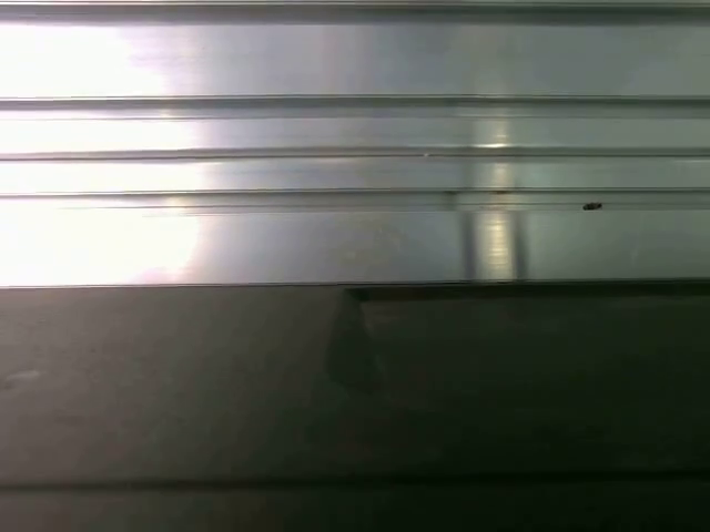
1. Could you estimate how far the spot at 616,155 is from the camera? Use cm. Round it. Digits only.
19
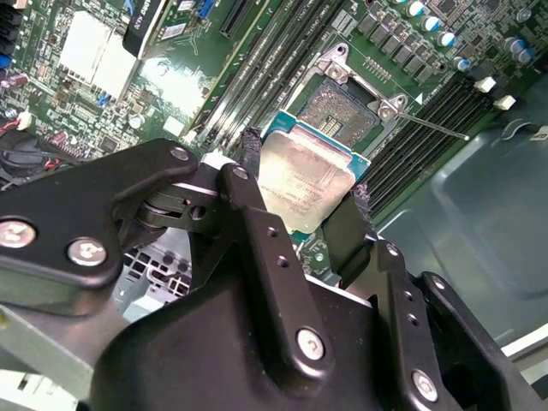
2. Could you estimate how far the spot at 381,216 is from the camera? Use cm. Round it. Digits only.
29
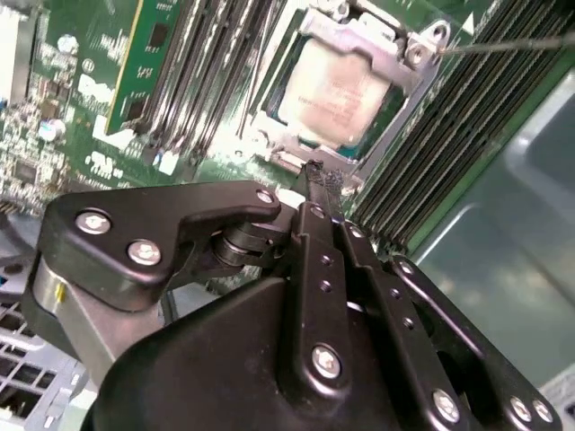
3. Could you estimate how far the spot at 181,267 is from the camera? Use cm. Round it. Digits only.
10
